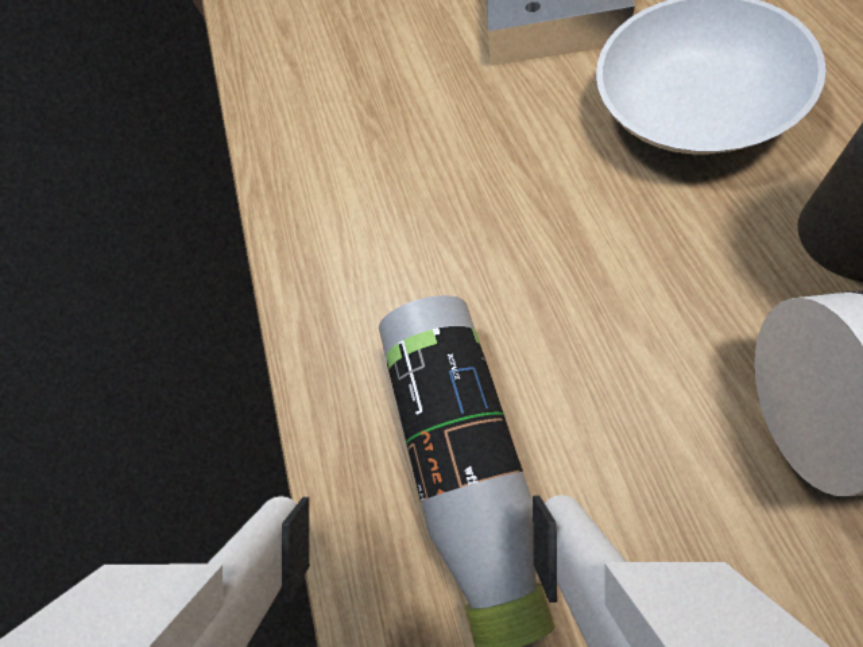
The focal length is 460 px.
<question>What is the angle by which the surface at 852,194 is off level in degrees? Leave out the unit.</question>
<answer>83</answer>
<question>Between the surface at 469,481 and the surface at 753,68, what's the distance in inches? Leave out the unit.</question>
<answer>10</answer>
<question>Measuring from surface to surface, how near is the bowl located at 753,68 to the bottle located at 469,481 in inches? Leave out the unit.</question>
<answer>5</answer>
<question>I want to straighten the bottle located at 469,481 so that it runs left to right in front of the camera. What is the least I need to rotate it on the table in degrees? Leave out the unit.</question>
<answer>75</answer>
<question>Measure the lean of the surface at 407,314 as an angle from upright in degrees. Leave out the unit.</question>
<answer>80</answer>
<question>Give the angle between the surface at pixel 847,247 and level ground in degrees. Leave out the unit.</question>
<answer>83</answer>
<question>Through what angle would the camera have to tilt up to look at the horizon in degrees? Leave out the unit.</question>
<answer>67</answer>
